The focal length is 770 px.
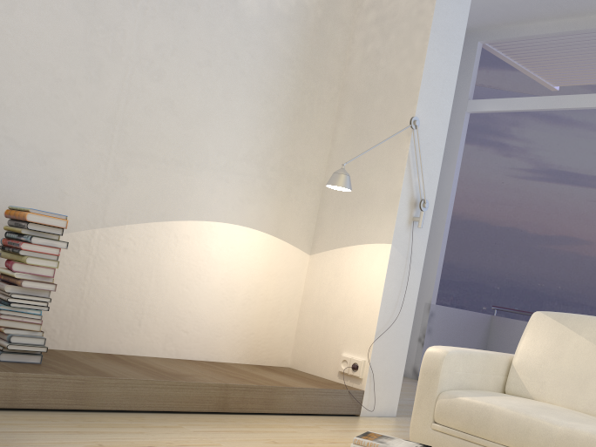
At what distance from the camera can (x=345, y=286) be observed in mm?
5017

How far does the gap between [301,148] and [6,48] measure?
2000 mm

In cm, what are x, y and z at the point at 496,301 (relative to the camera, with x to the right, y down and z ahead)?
(282, 112, 1087)

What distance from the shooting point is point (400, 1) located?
5.14m

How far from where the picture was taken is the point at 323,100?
5295 mm

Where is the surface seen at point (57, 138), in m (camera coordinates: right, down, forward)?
(-1.24, -0.43, 4.06)

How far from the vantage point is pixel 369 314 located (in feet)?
15.8

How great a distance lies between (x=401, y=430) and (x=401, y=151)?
1.72 m

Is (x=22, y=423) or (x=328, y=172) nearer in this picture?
(x=22, y=423)

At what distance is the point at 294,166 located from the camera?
516 centimetres

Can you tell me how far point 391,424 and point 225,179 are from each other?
181cm

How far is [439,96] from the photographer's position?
16.4 feet

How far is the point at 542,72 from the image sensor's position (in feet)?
27.8

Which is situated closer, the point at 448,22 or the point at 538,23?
the point at 448,22

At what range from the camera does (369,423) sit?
455 centimetres

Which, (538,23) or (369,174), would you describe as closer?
(369,174)

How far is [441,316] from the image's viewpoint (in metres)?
7.78

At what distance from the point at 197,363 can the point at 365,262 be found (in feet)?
4.04

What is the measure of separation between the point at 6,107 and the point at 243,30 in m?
1.56

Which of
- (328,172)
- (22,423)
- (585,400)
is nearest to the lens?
(22,423)

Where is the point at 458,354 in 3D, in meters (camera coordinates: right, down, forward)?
(0.79, 0.64, 3.76)

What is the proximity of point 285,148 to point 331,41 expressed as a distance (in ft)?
2.74

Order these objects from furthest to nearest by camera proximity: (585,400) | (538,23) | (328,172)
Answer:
(538,23), (328,172), (585,400)
